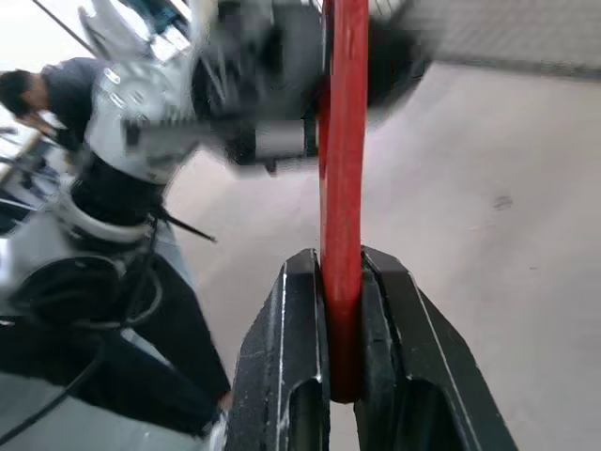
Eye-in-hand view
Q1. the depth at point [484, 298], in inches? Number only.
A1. 7.8

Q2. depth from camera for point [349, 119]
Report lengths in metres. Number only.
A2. 0.072

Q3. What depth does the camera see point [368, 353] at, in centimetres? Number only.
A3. 6.2

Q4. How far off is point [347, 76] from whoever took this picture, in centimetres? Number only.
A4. 7.2

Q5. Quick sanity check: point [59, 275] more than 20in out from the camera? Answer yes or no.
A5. No

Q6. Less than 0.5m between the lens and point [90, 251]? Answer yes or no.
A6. Yes

